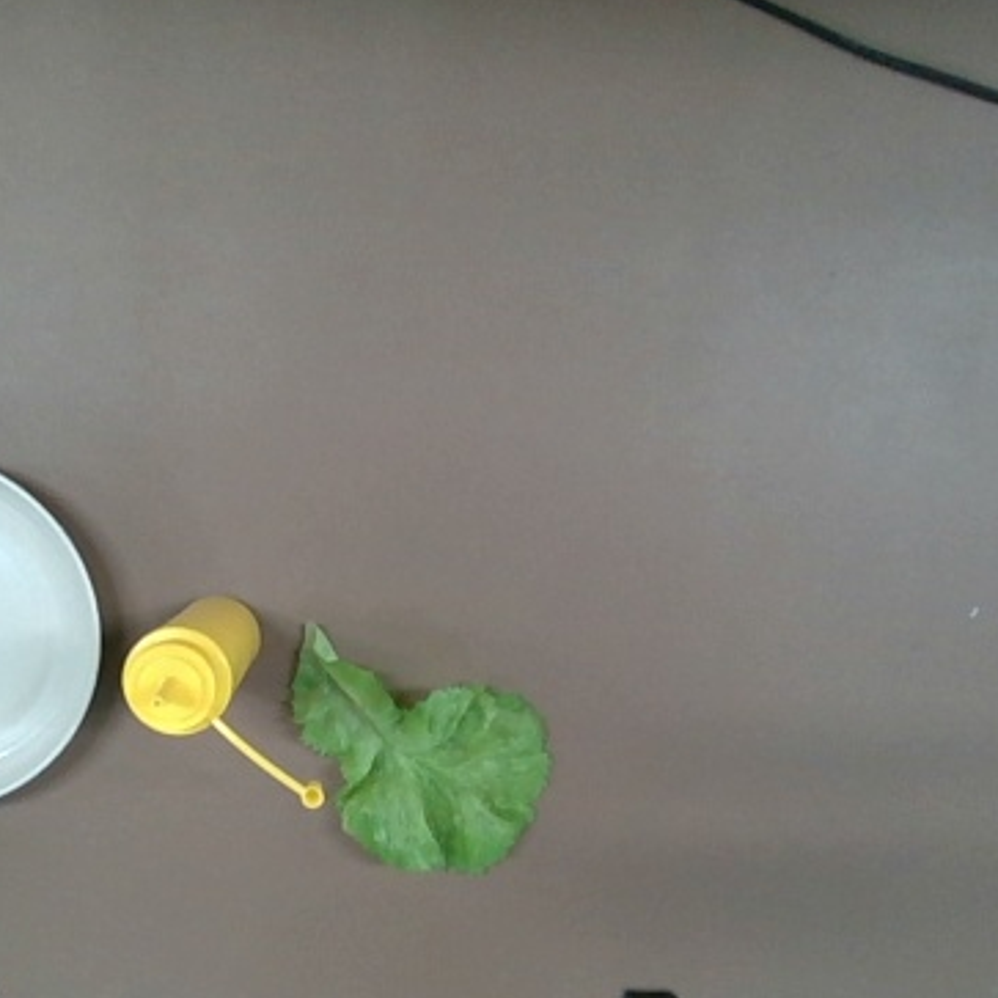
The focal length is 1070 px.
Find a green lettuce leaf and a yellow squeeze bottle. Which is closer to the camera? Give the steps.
Green lettuce leaf: at (446, 773), depth ~ 59.4 cm
Yellow squeeze bottle: at (182, 677), depth ~ 44.6 cm
Depths: 44.6 < 59.4
Closer to the camera: yellow squeeze bottle
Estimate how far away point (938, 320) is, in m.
0.575
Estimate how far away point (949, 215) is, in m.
0.566
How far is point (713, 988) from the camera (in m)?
0.633
